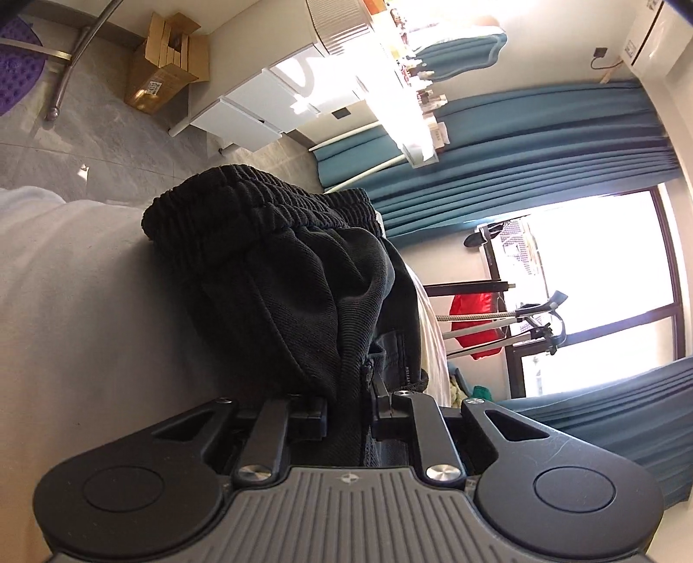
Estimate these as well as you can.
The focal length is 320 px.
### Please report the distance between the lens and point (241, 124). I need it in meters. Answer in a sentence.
From where the picture was taken, point (241, 124) is about 0.979 meters away.

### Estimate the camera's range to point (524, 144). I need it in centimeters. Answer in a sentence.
Relative to the camera, point (524, 144) sits at a depth of 159.8 centimeters.

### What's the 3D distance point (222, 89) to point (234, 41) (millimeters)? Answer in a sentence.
The real-world distance between point (222, 89) and point (234, 41) is approximately 216 millimeters.

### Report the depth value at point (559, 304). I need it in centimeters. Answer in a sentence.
The range from the camera to point (559, 304) is 121.6 centimeters.

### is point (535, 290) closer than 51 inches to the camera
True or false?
false

